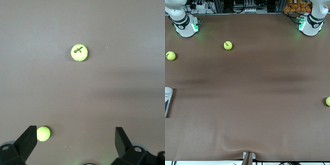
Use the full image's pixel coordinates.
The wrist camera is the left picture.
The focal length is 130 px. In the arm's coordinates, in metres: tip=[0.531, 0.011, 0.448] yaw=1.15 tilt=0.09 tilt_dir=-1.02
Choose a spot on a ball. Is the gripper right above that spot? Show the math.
Ball: at (79, 53)
Going straight down, the gripper lands at: (87, 81)
Offset right in the picture ≈ -0.028 m
Offset up in the picture ≈ 0.123 m
Picture right, in the arm's axes = (cos(yaw), sin(yaw)) = (cos(1.15), sin(1.15)) = (0.408, 0.913)
Picture up, in the arm's axes = (-sin(yaw), cos(yaw)) = (-0.913, 0.408)
Move = offset right · picture right + offset up · picture up = -0.028 · (0.408, 0.913) + 0.123 · (-0.913, 0.408) = (-0.124, 0.025) m
New position = tip + move = (0.531, 0.011) + (-0.124, 0.025) = (0.407, 0.036) m
Distance to move = √((-0.124)² + 0.025²) = 0.126 m
Lined up (within 0.02 m)? 0.126 ≥ 0.02, so no
